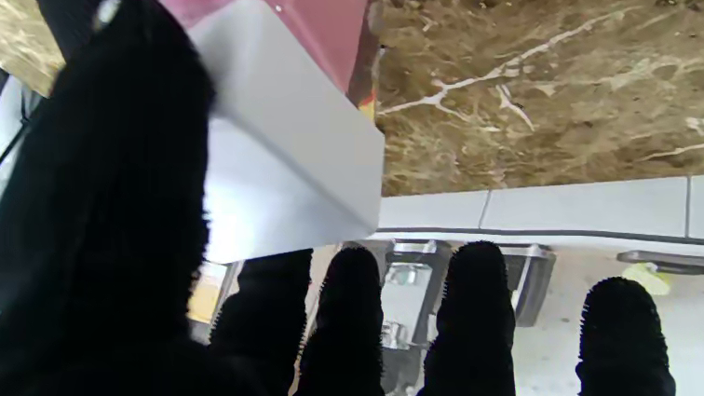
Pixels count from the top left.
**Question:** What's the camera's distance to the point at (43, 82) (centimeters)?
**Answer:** about 71.3 centimeters

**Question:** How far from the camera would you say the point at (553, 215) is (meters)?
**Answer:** about 0.665 meters

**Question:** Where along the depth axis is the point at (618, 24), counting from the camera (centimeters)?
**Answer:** about 38.3 centimeters

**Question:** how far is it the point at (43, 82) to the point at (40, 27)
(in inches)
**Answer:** about 6.1 inches

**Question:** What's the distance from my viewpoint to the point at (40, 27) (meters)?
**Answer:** about 0.584 meters

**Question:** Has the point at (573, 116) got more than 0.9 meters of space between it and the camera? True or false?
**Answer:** false

